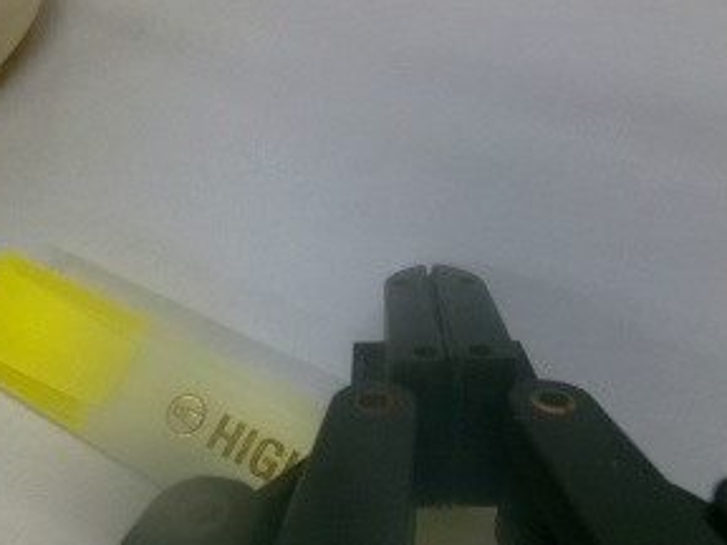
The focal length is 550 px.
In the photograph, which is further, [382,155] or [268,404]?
[382,155]

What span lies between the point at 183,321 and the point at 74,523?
4.3 centimetres

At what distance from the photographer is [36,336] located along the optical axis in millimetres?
105

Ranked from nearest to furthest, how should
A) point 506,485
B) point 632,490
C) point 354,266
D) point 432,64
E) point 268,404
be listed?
point 632,490, point 506,485, point 268,404, point 354,266, point 432,64

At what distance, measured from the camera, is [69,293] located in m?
0.110

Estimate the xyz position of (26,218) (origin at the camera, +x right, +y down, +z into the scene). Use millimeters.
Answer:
(-81, -13, 134)

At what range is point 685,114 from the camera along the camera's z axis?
0.428 feet

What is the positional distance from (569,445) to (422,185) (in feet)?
0.257

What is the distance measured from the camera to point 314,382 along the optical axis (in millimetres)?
112

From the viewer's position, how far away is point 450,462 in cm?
7.8

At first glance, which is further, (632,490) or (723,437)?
(723,437)

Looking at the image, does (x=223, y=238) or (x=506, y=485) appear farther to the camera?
(x=223, y=238)

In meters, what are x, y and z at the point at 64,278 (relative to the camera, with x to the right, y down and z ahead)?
(-0.062, 0.001, 0.114)

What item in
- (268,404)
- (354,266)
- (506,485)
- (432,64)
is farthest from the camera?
(432,64)

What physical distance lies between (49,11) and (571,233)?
0.160m

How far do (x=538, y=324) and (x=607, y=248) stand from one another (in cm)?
2.4

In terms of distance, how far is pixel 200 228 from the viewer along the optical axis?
12.9 cm

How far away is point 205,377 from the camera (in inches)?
3.93

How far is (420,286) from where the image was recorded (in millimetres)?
94

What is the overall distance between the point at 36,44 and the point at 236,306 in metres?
0.104

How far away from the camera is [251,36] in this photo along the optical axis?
15.2 centimetres

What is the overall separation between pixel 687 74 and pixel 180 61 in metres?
0.132

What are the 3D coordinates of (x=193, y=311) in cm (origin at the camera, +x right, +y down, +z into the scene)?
(-3.7, 0.9, 12.0)
